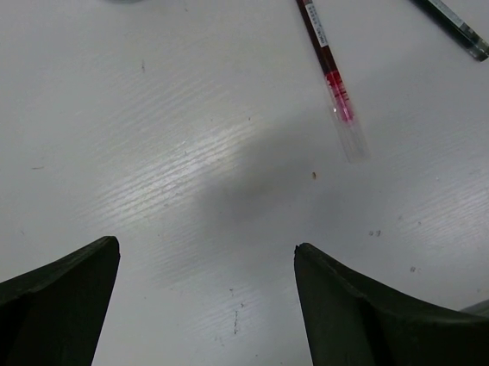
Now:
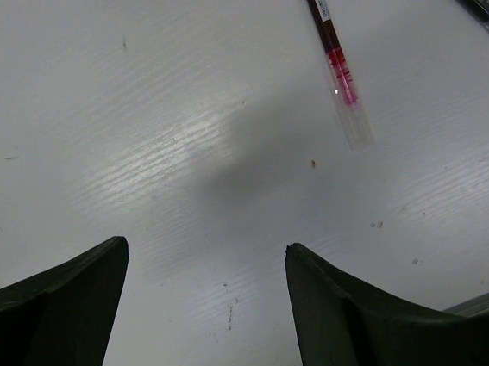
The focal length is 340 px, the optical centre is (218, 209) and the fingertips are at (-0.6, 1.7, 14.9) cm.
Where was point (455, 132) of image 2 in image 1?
[446, 146]
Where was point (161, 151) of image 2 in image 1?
[174, 163]
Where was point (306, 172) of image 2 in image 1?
[308, 183]
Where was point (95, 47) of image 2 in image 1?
[116, 69]
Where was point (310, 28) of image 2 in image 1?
[310, 53]
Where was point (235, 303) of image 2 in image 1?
[241, 307]
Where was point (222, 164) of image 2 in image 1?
[230, 175]
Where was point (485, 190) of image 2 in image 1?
[477, 201]
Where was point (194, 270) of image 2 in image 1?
[202, 275]
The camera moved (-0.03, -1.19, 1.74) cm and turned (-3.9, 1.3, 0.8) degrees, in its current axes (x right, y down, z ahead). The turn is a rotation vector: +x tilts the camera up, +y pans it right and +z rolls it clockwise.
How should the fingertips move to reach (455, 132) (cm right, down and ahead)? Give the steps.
Match in image 1: (446, 146)
Lens distortion: small
Corrected for the turn = (446, 146) rotated by (3.9, -1.3, -0.8) degrees = (437, 120)
Disparity in x = 437 − 455 = -18 px
Pixels from centre = 437 − 218 = 219 px
Depth = (focal length × move right − pixels from centre × move ahead) / disparity = (340 × (-0.03) − 219 × 1.74) / (-18) = (-10.2 − 381.06) / (-18) = -391.26 / (-18) = 21.7 cm
Right of the camera ≈ 15.4 cm
Down from the camera ≈ -5.0 cm
Offset = (right, down, depth) − fingertips = (15.4, -5.0, 21.7) − (-0.6, 1.7, 14.9) = (16.0, -6.7, 6.8) cm
Between the fingers? no
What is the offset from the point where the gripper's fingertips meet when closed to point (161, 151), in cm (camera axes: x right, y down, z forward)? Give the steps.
Match in image 1: (174, 163)
Lens distortion: small, but there's too little parallax to triangulate reliably
Estimated depth ≈ 23.7 cm
Right of the camera = (x − centre x) × depth / focal length = (161 − 218) × 23.7 / 340 = -4.0 cm
Down from the camera = (y − centre y) × depth / focal length = (151 − 209) × 23.7 / 340 = -4.0 cm
Offset = (right, down, depth) − fingertips = (-4.0, -4.0, 23.7) − (-0.6, 1.7, 14.9) = (-3.4, -5.7, 8.8) cm
Between the fingers? no
